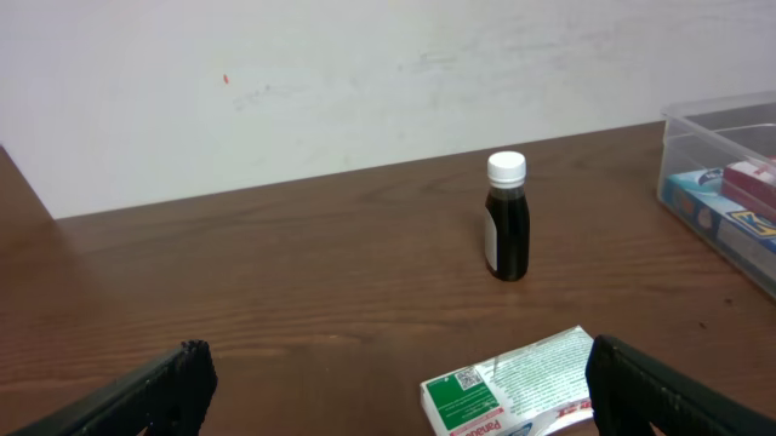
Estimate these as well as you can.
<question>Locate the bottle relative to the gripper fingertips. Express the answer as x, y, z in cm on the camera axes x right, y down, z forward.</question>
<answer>9.9, -2.9, 23.4</answer>
